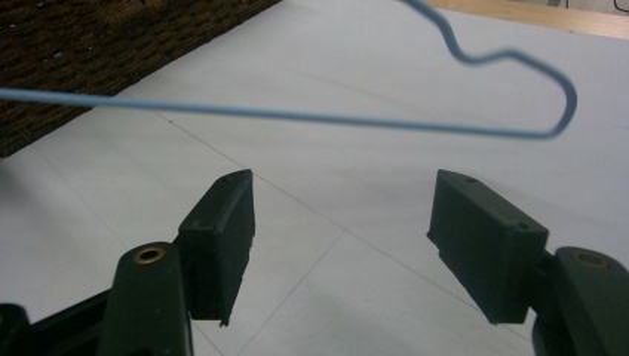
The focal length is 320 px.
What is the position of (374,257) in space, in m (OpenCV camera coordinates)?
(0.034, 0.045, 0.180)

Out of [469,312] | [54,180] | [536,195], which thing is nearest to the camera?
[469,312]

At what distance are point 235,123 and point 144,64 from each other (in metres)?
0.148

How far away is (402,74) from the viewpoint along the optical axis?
0.953 feet

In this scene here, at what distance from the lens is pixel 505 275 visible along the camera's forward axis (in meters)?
0.069

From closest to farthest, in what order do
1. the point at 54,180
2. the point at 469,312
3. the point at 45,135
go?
1. the point at 469,312
2. the point at 54,180
3. the point at 45,135

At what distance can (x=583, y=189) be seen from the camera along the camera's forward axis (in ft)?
0.629

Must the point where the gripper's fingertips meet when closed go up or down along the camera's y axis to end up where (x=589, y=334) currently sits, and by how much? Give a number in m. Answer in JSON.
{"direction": "down", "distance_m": 0.017}

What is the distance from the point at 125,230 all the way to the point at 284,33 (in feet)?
0.894

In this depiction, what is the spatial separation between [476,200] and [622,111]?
0.786ft

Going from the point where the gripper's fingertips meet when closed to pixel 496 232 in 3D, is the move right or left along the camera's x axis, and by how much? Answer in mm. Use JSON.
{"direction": "right", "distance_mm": 31}

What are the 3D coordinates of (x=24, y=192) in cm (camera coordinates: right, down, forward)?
(-22.6, 1.1, 25.0)

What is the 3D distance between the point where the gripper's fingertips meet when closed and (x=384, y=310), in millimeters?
81

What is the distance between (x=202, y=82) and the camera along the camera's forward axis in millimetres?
324

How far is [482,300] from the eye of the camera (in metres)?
0.077

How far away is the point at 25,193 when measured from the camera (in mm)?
249

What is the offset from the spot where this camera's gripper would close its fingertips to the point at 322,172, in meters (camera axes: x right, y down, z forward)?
(-0.003, -0.010, 0.114)

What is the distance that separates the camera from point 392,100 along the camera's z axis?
0.268 meters

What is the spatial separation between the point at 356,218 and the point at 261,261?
62mm

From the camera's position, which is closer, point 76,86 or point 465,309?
point 465,309

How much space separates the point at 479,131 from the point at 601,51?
15.7 centimetres

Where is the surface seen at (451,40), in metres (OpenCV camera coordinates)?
(0.134, -0.133, 0.311)

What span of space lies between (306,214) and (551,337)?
0.497 ft

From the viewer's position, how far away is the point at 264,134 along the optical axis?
26.1 cm

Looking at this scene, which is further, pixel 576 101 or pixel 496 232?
pixel 576 101

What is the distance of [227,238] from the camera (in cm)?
7.5

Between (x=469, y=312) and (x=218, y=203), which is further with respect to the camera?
(x=469, y=312)
